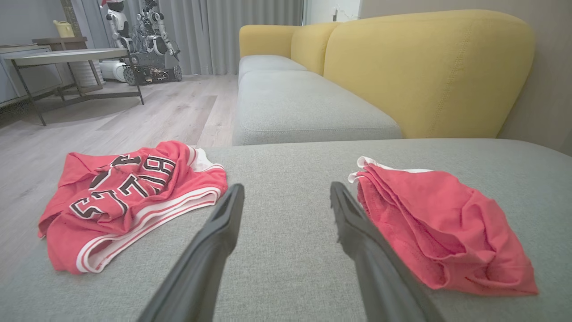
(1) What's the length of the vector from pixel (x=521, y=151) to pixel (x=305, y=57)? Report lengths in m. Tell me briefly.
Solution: Roughly 1.84 meters.
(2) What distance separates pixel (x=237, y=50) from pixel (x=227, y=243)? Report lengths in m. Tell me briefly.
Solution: That's roughly 3.87 meters.
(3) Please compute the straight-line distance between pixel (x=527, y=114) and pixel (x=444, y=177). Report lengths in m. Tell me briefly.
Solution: Around 0.70 meters, point to point.
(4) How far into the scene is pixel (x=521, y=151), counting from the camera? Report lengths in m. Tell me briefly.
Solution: Maybe 0.48 meters.
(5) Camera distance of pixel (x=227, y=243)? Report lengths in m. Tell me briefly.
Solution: The camera is 0.08 meters from pixel (x=227, y=243).
